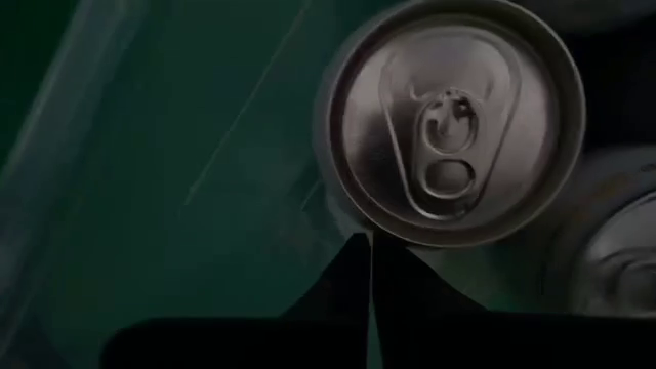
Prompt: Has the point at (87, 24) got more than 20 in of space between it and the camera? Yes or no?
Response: No

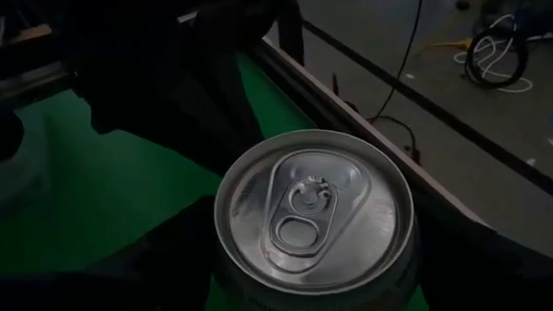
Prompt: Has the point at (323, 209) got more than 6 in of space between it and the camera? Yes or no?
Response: No

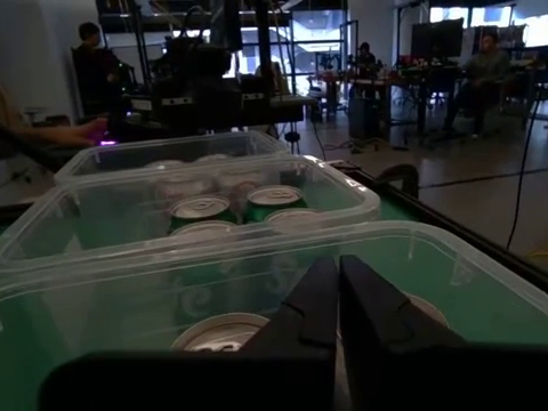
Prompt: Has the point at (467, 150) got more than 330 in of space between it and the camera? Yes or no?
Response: No

